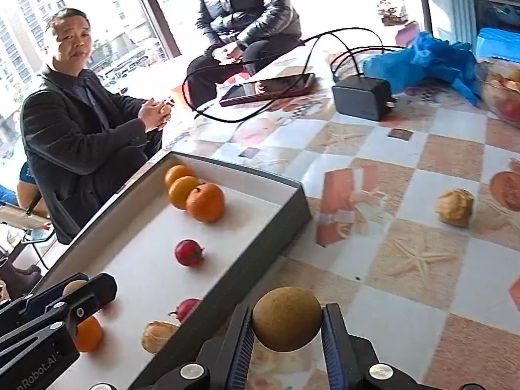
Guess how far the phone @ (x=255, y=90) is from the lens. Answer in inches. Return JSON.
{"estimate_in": 19.1}
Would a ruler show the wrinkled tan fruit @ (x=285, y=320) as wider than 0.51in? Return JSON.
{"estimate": true}
